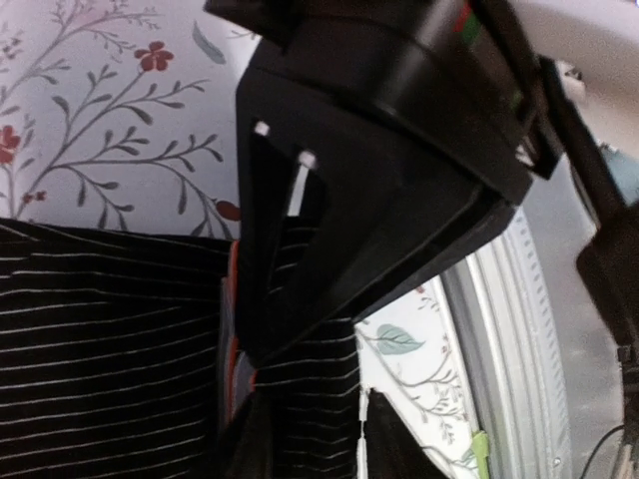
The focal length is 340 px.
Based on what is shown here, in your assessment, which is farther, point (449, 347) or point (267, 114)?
point (449, 347)

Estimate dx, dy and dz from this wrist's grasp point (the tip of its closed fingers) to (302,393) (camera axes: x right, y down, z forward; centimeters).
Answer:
(-0.5, -0.4, 0.1)

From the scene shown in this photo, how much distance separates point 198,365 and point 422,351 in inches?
4.44

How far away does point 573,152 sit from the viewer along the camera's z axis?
0.155 ft

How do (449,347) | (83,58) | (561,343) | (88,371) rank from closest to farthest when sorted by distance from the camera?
(88,371) < (83,58) < (449,347) < (561,343)

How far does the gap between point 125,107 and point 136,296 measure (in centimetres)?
7.4

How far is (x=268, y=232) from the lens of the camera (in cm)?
9.3

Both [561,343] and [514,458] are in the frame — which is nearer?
[514,458]

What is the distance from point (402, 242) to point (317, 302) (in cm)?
2.5

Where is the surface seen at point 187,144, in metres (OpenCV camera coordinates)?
(-0.050, -0.035, 0.122)

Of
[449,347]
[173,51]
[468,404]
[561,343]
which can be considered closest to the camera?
[173,51]

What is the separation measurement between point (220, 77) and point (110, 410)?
0.450 ft

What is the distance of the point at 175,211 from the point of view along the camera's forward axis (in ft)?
0.37

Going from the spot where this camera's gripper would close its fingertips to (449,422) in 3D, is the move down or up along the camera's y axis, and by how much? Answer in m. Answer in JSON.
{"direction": "down", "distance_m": 0.052}

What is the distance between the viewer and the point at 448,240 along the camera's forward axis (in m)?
0.07

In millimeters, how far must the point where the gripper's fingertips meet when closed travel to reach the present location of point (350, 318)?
30

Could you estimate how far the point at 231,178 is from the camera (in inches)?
5.07

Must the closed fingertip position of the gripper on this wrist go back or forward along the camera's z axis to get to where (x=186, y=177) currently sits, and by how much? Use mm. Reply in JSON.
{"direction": "forward", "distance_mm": 25}

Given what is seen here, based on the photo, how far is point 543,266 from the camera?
0.28 m

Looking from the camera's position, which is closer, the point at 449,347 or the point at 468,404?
the point at 449,347

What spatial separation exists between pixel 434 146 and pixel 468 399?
21.5 cm

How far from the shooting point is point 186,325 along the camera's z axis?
3.80 inches

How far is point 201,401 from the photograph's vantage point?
0.304 feet

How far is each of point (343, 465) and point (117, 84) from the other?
0.525ft

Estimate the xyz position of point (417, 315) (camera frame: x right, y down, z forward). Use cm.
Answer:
(5.1, 4.1, 16.5)

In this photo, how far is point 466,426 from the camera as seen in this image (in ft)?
0.54

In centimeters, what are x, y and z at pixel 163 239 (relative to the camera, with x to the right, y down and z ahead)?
(-5.0, 0.2, 10.4)
